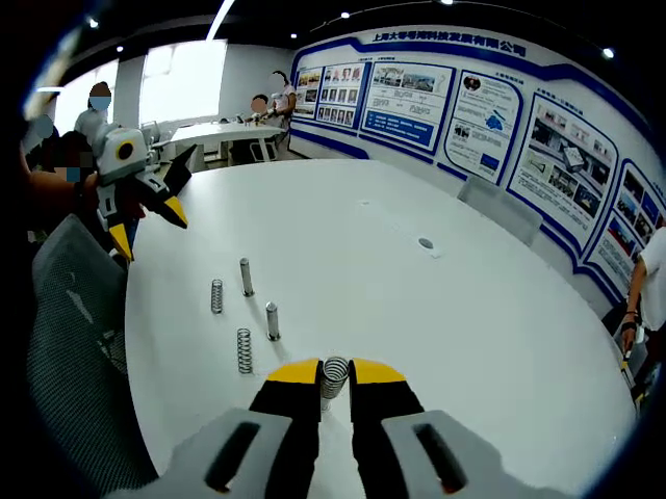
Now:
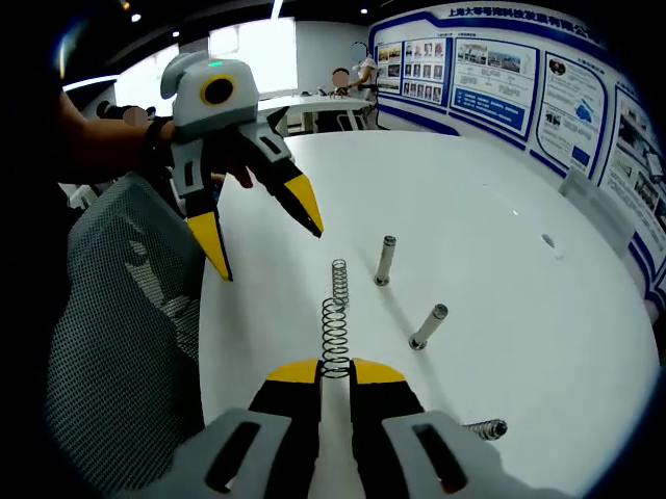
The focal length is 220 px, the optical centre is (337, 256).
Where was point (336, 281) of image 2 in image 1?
[214, 296]
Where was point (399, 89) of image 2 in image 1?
[313, 114]
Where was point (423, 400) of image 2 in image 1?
hidden
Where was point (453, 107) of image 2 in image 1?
[363, 129]
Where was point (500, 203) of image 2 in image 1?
[377, 218]
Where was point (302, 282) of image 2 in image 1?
[192, 299]
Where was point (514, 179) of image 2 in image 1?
[403, 193]
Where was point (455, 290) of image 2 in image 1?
[311, 296]
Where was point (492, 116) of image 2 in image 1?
[401, 135]
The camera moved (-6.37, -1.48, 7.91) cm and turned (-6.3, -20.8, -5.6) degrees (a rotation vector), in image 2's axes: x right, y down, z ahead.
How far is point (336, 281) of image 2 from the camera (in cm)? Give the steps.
Match in image 1: (214, 296)
Lens distortion: too large to triangulate
Depth by eye ≈ 23.3 cm
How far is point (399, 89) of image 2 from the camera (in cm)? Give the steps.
Match in image 1: (313, 114)
Lens distortion: too large to triangulate
Depth by eye ≈ 282.4 cm
